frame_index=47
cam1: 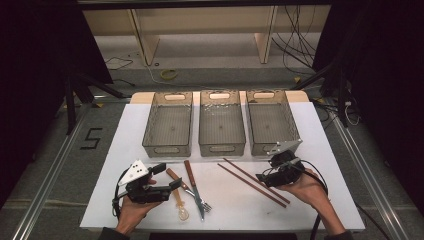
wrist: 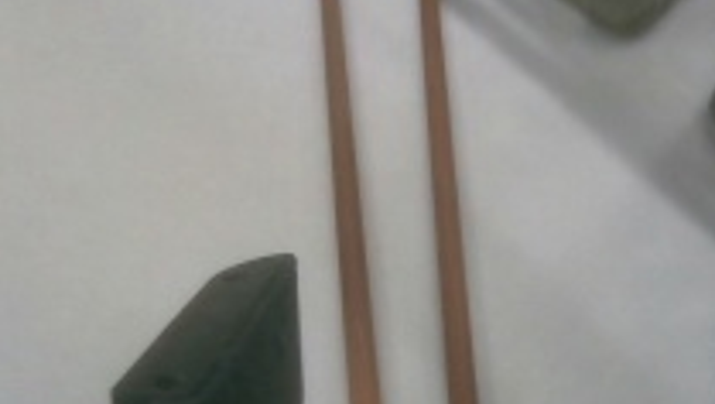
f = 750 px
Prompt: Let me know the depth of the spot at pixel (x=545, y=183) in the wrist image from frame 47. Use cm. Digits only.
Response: 19

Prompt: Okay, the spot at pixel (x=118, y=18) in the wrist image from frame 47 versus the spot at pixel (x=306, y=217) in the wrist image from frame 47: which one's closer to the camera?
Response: spot at pixel (x=306, y=217) in the wrist image from frame 47

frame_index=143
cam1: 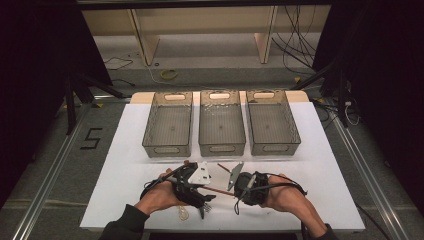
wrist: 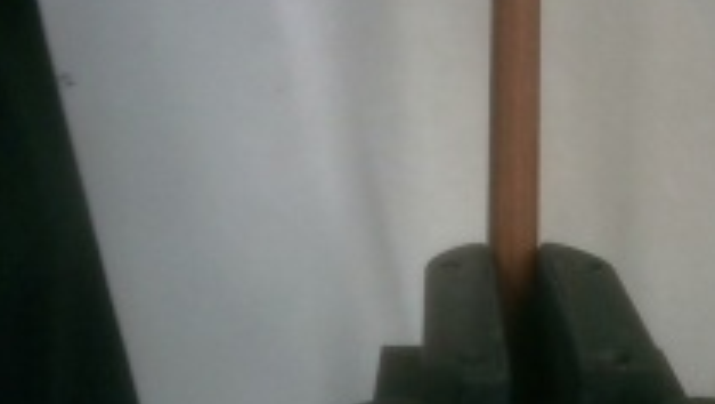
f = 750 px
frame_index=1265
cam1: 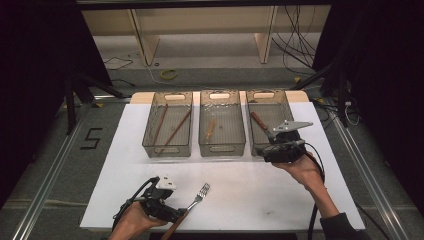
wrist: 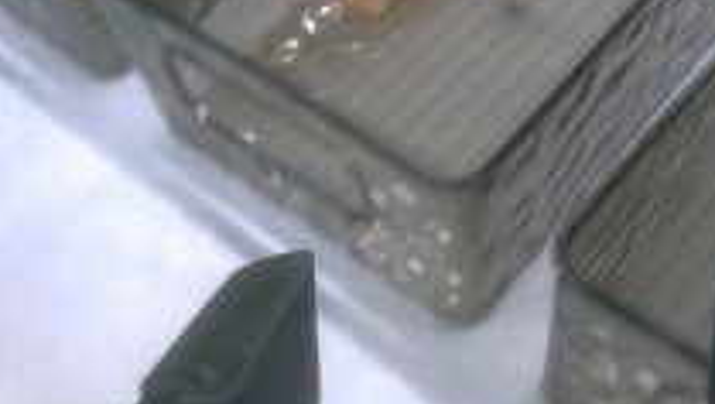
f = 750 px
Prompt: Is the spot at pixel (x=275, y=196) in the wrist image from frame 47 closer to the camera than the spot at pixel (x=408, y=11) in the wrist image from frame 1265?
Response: Yes.

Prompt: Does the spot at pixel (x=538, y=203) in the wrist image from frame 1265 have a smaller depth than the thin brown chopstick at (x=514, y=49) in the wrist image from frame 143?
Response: No.

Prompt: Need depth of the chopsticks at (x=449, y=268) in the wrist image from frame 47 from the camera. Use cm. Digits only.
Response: 18

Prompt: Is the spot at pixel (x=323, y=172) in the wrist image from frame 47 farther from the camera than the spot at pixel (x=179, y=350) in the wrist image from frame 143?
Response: Yes.

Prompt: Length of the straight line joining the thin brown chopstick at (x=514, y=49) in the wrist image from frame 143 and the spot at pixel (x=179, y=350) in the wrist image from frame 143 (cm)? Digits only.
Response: 11

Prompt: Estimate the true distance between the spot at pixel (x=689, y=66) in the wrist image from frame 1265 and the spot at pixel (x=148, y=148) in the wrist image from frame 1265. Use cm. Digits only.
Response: 21

